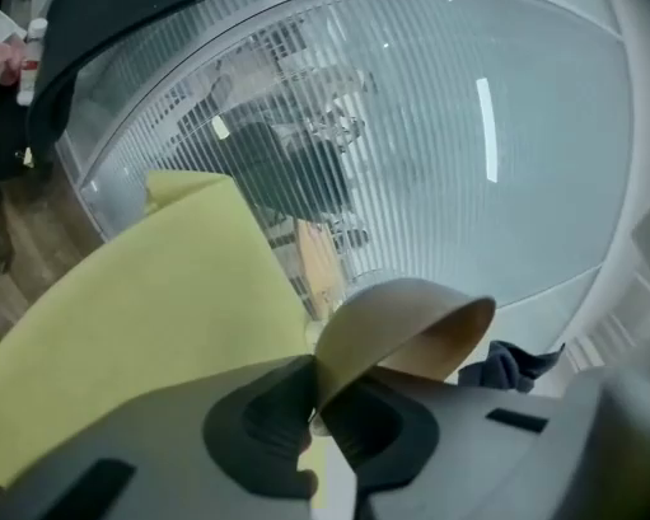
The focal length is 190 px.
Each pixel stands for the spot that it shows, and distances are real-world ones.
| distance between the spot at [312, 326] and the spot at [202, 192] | 491 mm |
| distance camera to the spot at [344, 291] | 628 mm |
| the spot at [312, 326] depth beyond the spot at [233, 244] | 225 mm |
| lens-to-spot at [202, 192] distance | 318 mm |
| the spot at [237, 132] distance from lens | 384 mm |
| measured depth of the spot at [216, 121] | 366 mm |
